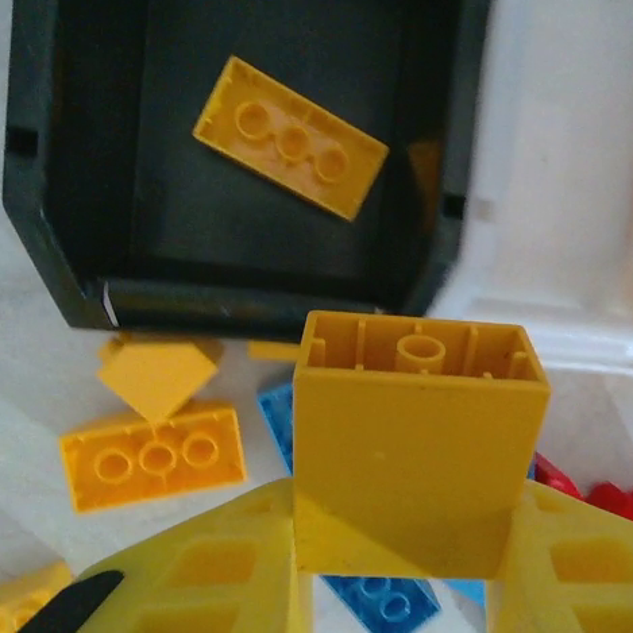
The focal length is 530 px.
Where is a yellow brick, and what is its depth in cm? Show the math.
Location: (154, 373)
Endpoints: (98, 373), (206, 383)
Size in the image = √((206 − 98)² + (383 − 373)²) = 108 px
Real size ≈ 3.7 cm
Distance = focal length × real size / size in the image = 530 × 3.7 / 108 = 18.2 cm
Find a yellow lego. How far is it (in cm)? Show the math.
Location: (253, 120)
Endpoints: (211, 95), (371, 182)
Size in the image = √((371 − 211)² + (182 − 95)²) = 182 px
Real size ≈ 6.5 cm
Distance = focal length × real size / size in the image = 530 × 6.5 / 182 = 18.9 cm
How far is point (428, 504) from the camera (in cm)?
7.8
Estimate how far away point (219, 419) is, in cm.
20.8
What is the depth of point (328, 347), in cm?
8.1
